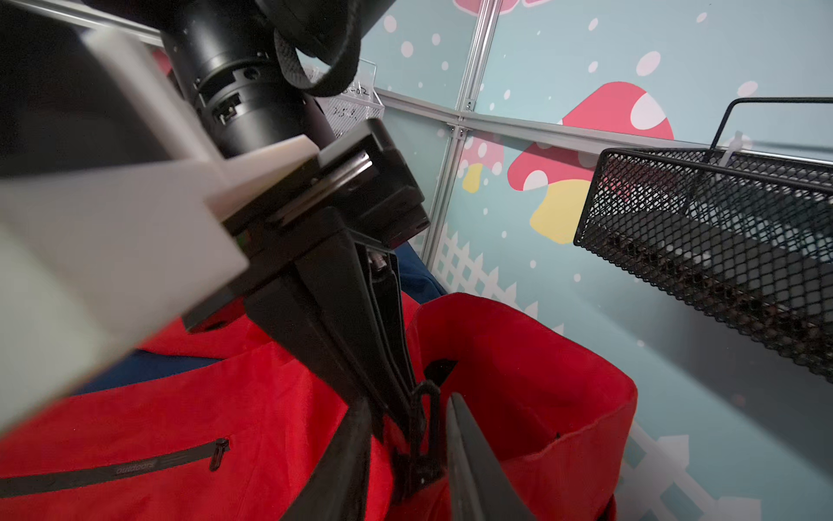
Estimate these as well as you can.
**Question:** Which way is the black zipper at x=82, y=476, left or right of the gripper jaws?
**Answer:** Pretty sure it's left.

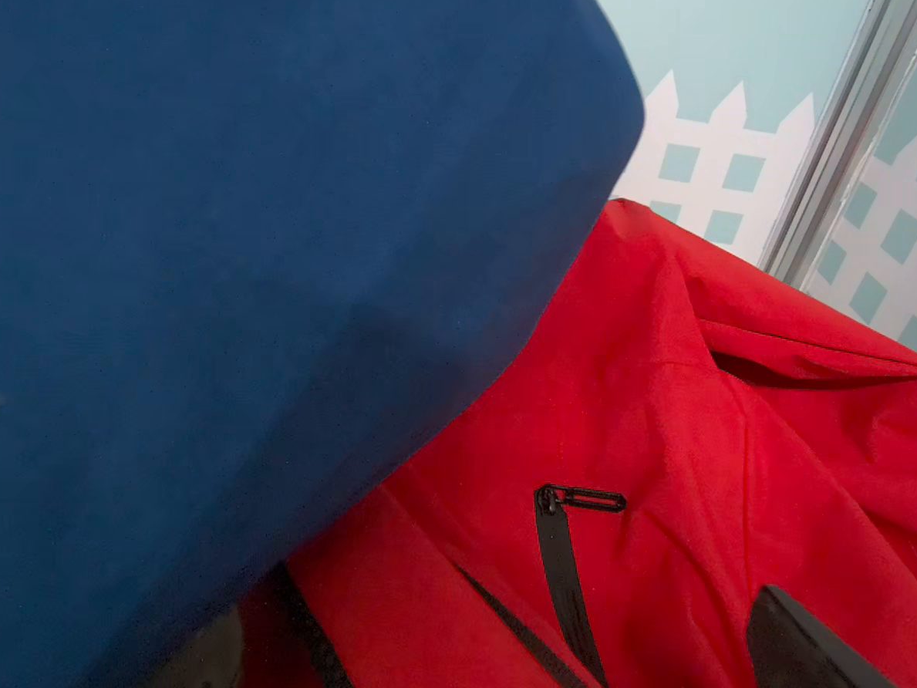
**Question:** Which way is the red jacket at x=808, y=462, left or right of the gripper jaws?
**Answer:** Pretty sure it's right.

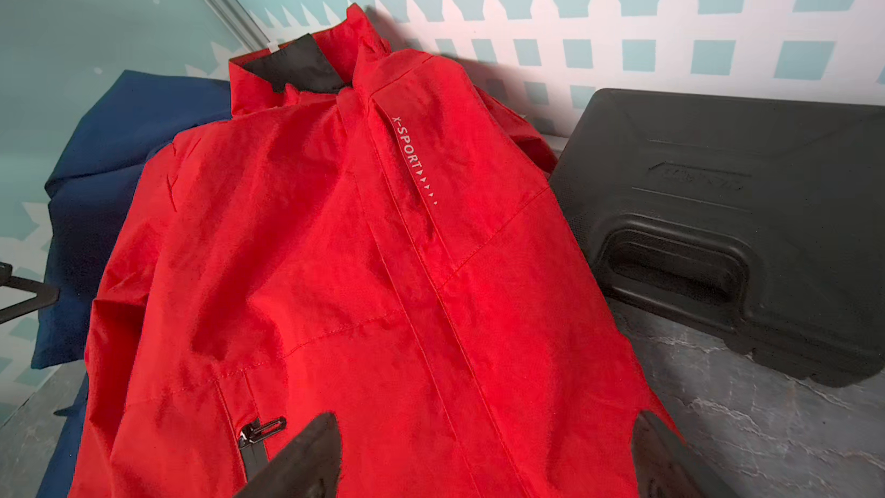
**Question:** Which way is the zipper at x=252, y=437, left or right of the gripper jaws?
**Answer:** Pretty sure it's left.

